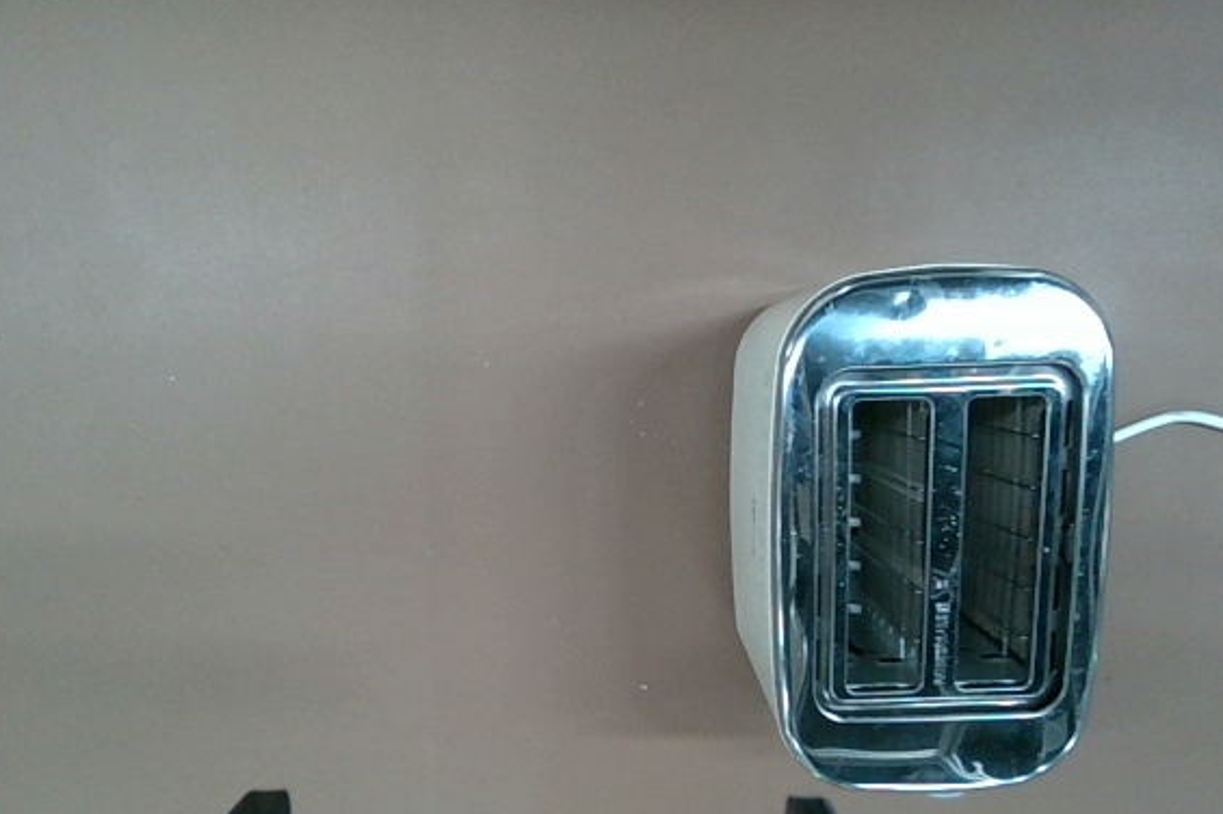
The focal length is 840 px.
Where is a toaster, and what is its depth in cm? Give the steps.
Pixel: (921, 429)
Opposite edges: (922, 267), (922, 789)
Span in pixels = 789 - 267 = 522 px
Physical span ≈ 24.8 cm
Depth = focal length * physical span / span in pixels = 840 * 24.8 / 522 = 39.9 cm
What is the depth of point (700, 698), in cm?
59.1
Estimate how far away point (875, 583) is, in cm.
42.5
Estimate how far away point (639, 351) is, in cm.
55.1
